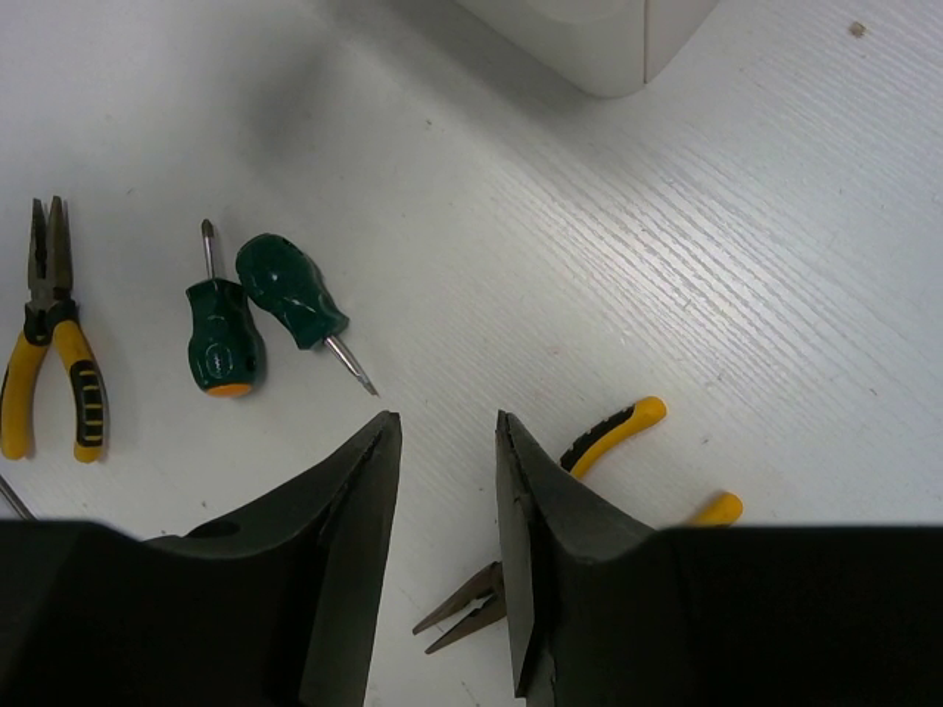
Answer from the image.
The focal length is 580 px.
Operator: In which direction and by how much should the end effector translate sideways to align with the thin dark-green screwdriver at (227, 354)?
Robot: 11.7 cm to the left, roughly.
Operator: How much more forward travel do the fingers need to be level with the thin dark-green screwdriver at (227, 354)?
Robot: The thin dark-green screwdriver at (227, 354) is 10.3 cm ahead.
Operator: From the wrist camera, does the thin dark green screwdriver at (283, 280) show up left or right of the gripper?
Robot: Left, I think.
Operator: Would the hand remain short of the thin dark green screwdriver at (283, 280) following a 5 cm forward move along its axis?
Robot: yes
